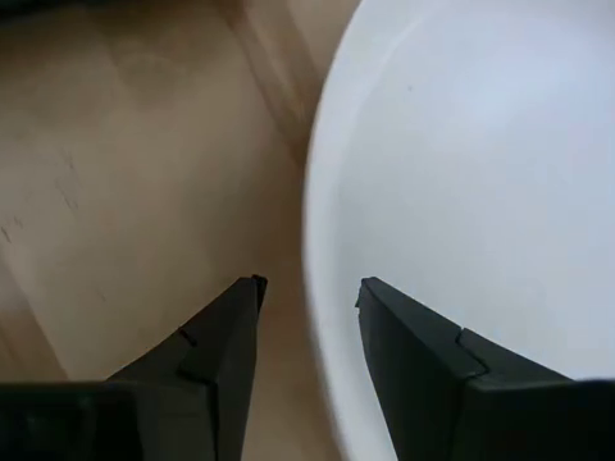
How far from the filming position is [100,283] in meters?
0.11

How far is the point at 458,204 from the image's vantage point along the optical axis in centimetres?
15.8

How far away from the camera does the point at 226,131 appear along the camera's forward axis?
0.410 feet

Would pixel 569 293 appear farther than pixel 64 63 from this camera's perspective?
Yes

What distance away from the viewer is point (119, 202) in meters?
0.11

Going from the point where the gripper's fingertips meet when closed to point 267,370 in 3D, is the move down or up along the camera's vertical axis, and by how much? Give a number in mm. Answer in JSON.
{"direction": "down", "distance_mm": 24}

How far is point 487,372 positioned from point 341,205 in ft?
0.26

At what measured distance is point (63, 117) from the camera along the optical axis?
10.6 centimetres

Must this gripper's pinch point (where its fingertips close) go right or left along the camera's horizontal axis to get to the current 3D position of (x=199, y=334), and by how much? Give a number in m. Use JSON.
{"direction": "left", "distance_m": 0.022}

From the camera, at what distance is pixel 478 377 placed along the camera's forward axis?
0.06m

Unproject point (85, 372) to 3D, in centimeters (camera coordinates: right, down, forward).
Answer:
(-5.9, 3.8, 10.6)

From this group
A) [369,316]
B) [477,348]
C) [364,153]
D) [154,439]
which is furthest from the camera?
[364,153]

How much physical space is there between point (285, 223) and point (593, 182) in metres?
0.14

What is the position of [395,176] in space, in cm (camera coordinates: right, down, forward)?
(3.0, -1.9, 14.5)

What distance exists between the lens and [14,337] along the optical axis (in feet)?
0.33

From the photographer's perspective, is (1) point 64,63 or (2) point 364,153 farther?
(2) point 364,153

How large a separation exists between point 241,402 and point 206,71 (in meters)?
0.09

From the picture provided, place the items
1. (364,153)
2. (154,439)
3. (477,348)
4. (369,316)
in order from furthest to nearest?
(364,153), (369,316), (477,348), (154,439)

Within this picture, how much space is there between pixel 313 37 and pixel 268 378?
0.360 feet

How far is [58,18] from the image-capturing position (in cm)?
10.6

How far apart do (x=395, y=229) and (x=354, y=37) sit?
0.209ft

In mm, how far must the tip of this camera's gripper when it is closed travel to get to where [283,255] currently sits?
25

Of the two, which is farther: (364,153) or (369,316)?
(364,153)

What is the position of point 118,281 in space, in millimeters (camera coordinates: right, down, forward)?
(-52, 14, 112)

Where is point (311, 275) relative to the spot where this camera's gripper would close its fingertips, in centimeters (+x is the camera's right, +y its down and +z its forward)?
(-0.2, -0.5, 1.5)

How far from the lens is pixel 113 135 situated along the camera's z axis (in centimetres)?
11.1

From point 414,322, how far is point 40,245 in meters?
0.10
